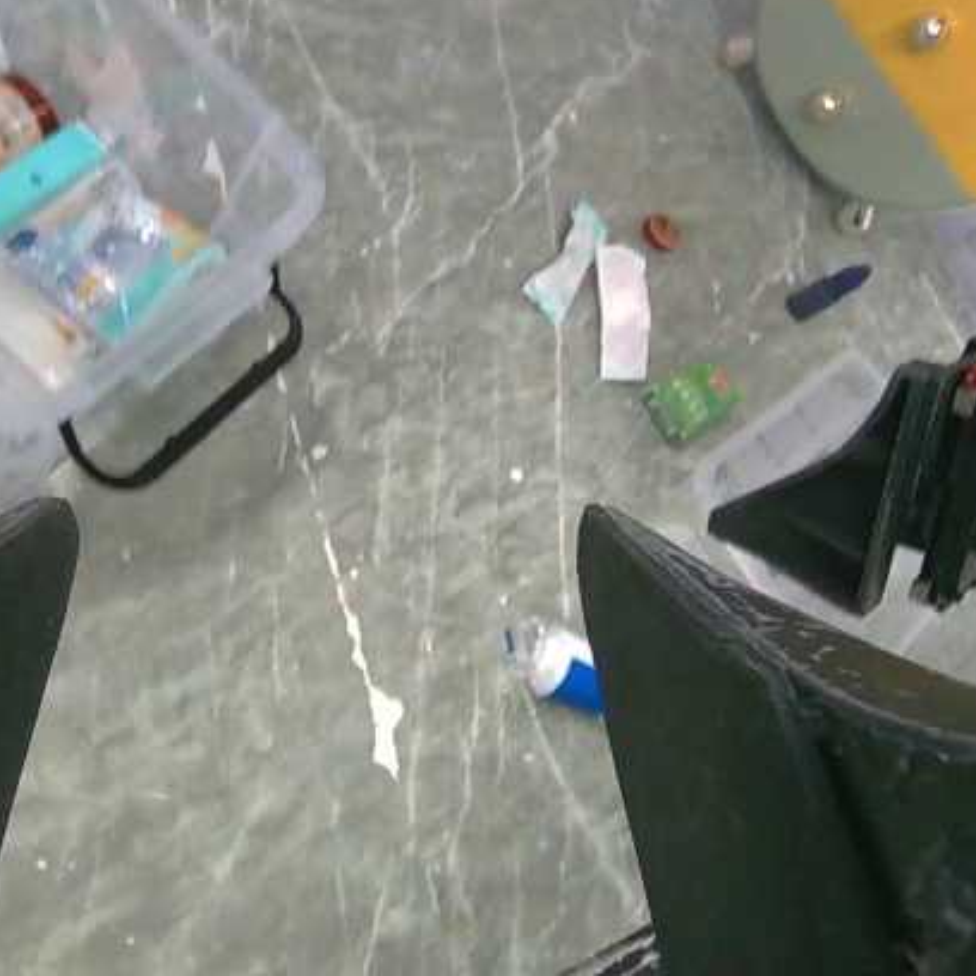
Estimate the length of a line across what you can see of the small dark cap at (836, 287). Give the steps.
Actual size: about 5.8 cm
Edge pixels: (787, 312), (870, 270)
Apparent size = sqrt((870 - 787)^2 + (312 - 270)^2) = 93 px
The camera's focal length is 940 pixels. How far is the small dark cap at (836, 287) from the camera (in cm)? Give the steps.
Depth = focal length * actual size / apparent size = 940 * 5.8 / 93 = 58.6 cm
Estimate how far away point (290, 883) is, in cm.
37.9
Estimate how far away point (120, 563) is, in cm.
39.7
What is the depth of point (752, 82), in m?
0.726
